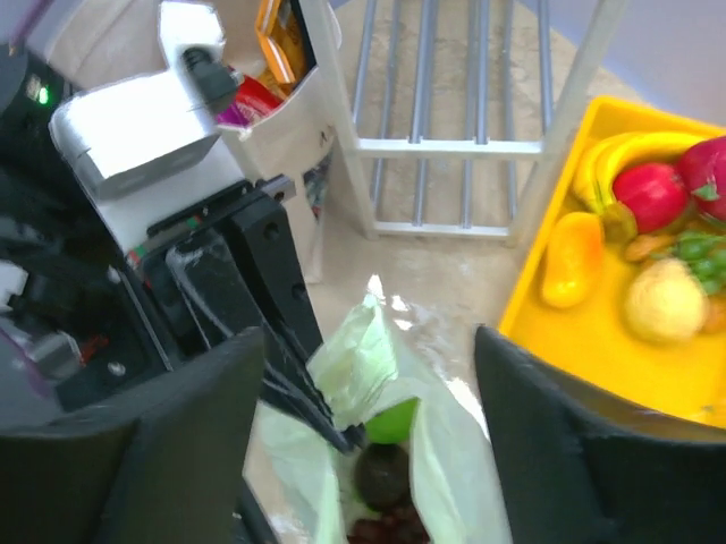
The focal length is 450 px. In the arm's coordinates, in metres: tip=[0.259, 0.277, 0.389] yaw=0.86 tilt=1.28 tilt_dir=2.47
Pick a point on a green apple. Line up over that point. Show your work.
Green apple: pixel (394, 421)
Where the gripper would land: (367, 332)
Gap right in the picture: about -0.007 m, ignoring height (the point only appears right of the landing spot because of the viewpoint)
Gap up in the picture: about -0.005 m
Picture right, in the arm's axes = (cos(yaw), sin(yaw)) = (cos(0.86), sin(0.86)) = (0.652, 0.758)
Picture up, in the arm's axes = (-sin(yaw), cos(yaw)) = (-0.758, 0.652)
Move = gap right * picture right + gap up * picture up = -0.007 * (0.652, 0.758) + (-0.005) * (-0.758, 0.652) = (-0.001, -0.009) m
New position = tip + move = (0.259, 0.277) + (-0.001, -0.009) = (0.258, 0.268) m
Distance to move = sqrt((-0.001)^2 + (-0.009)^2) = 0.009 m
Lined up before moving (within 0.02 m)? 0.009 < 0.02, so yes
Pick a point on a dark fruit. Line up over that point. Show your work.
Dark fruit: pixel (385, 476)
Where the gripper would land: (367, 332)
Gap right in the picture: about -0.020 m, ignoring height (the point only appears right of the landing spot because of the viewpoint)
Gap up in the picture: about -0.050 m
Picture right, in the arm's axes = (cos(yaw), sin(yaw)) = (cos(0.86), sin(0.86)) = (0.652, 0.758)
Picture up, in the arm's axes = (-sin(yaw), cos(yaw)) = (-0.758, 0.652)
Move = gap right * picture right + gap up * picture up = -0.020 * (0.652, 0.758) + (-0.050) * (-0.758, 0.652) = (0.025, -0.048) m
New position = tip + move = (0.259, 0.277) + (0.025, -0.048) = (0.284, 0.229) m
Distance to move = sqrt(0.025^2 + (-0.048)^2) = 0.054 m
Lined up before moving (within 0.02 m)? 0.054 >= 0.02, so no
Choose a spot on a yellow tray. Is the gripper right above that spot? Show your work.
Yellow tray: pixel (546, 340)
Where the gripper would land: (367, 332)
Gap right in the picture: about 0.160 m
Gap up in the picture: about 0.092 m
Picture right, in the arm's axes = (cos(yaw), sin(yaw)) = (cos(0.86), sin(0.86)) = (0.652, 0.758)
Picture up, in the arm's axes = (-sin(yaw), cos(yaw)) = (-0.758, 0.652)
Move = gap right * picture right + gap up * picture up = 0.160 * (0.652, 0.758) + 0.092 * (-0.758, 0.652) = (0.035, 0.181) m
New position = tip + move = (0.259, 0.277) + (0.035, 0.181) = (0.294, 0.458) m
Distance to move = sqrt(0.035^2 + 0.181^2) = 0.184 m
Lined up (within 0.02 m)? 0.184 >= 0.02, so no
